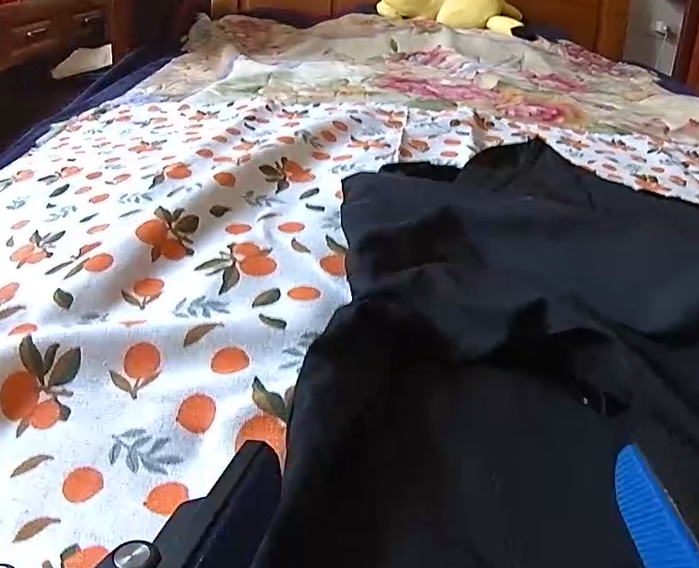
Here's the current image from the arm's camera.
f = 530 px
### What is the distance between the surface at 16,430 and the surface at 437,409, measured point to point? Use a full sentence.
Measured point to point, the surface at 16,430 and the surface at 437,409 are 197 millimetres apart.

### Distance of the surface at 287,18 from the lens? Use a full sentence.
The camera sees the surface at 287,18 at a depth of 1386 millimetres.

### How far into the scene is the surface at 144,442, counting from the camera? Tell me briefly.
The depth at the surface at 144,442 is 208 millimetres.

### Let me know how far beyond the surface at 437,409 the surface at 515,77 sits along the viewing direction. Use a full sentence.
The extra depth of the surface at 515,77 over the surface at 437,409 is 830 millimetres.

